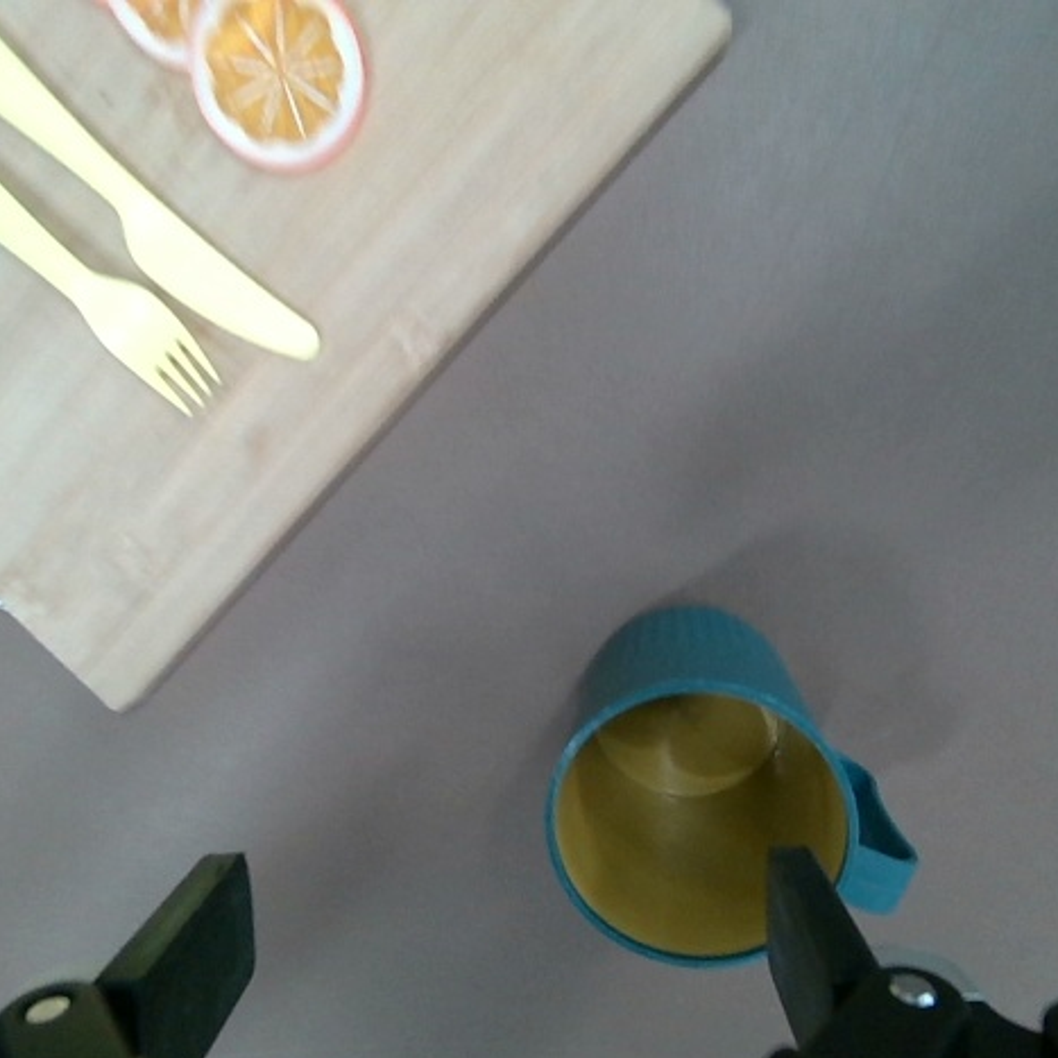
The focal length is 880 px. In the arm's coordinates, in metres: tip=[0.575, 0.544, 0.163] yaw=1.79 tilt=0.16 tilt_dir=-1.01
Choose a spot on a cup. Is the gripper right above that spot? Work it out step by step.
Cup: pixel (694, 769)
Spot straight below the gripper: (596, 641)
Error right in the picture ~ 0.035 m
Error up in the picture ~ -0.046 m
Picture right, in the arm's axes = (cos(yaw), sin(yaw)) = (cos(1.79), sin(1.79)) = (-0.217, 0.976)
Picture up, in the arm's axes = (-sin(yaw), cos(yaw)) = (-0.976, -0.217)
Move = error right * picture right + error up * picture up = 0.035 * (-0.217, 0.976) + (-0.046) * (-0.976, -0.217) = (0.037, 0.044) m
Goal = tip + move = (0.575, 0.544) + (0.037, 0.044) = (0.612, 0.588) m
Length of the move = sqrt(0.037**2 + 0.044**2) = 0.057 m
Lined up (within 0.02 m)? 0.057 >= 0.02, so no
